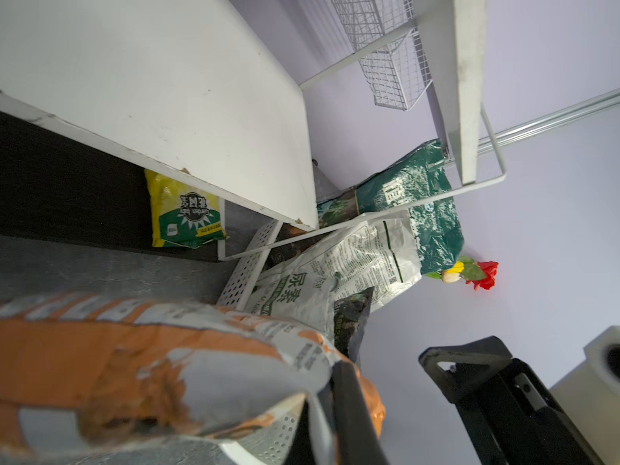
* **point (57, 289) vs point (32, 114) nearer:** point (32, 114)
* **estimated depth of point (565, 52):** 53.2 cm
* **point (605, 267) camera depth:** 55.3 cm
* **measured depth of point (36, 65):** 12.2 cm
